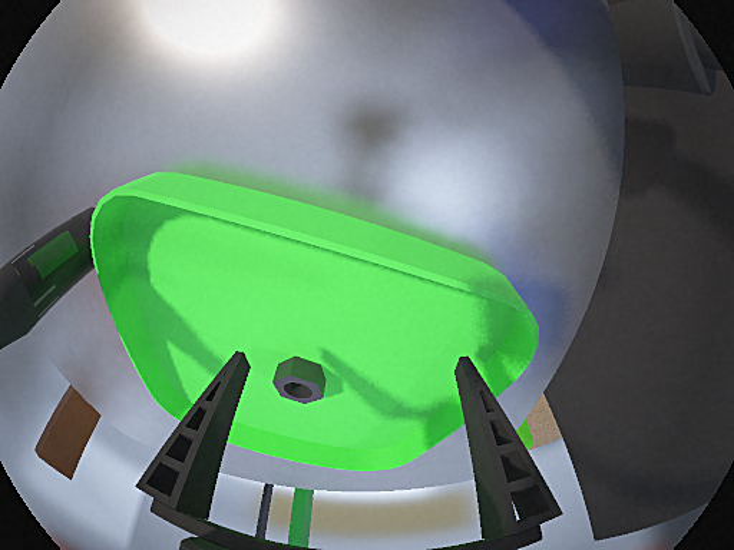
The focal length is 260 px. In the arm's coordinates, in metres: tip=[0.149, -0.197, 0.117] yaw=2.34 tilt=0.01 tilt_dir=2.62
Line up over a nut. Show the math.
Nut: at (300, 374)
Spot straight below the gripper: (353, 308)
Gap right in the image ≈ -0.035 m
Gap up in the image ≈ -0.045 m
Image right, in the arm's axes = (cos(yaw), sin(yaw)) = (cos(2.34), sin(2.34)) = (-0.696, 0.718)
Image up, in the arm's axes = (-sin(yaw), cos(yaw)) = (-0.718, -0.696)
Move = gap right × image right + gap up × image up = -0.035 × (-0.696, 0.718) + (-0.045) × (-0.718, -0.696) = (0.057, 0.006) m
Goal = tip + move = (0.149, -0.197) + (0.057, 0.006) = (0.206, -0.191) m
Distance to move = √(0.057² + 0.006²) = 0.057 m
Lined up before the move (within 0.02 m)? 0.057 ≥ 0.02, so no
